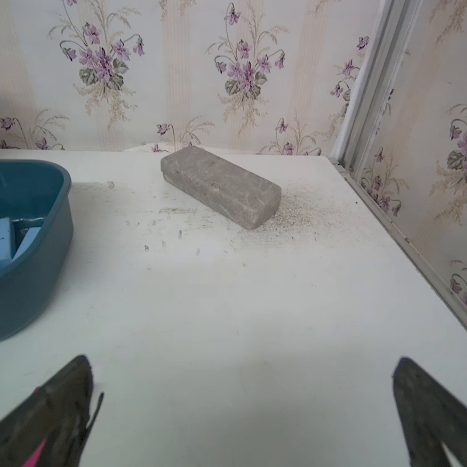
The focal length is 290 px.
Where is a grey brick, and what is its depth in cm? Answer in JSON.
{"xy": [220, 187], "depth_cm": 35.2}
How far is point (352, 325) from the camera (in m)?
0.256
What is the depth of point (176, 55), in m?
0.460
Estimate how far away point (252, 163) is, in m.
0.484
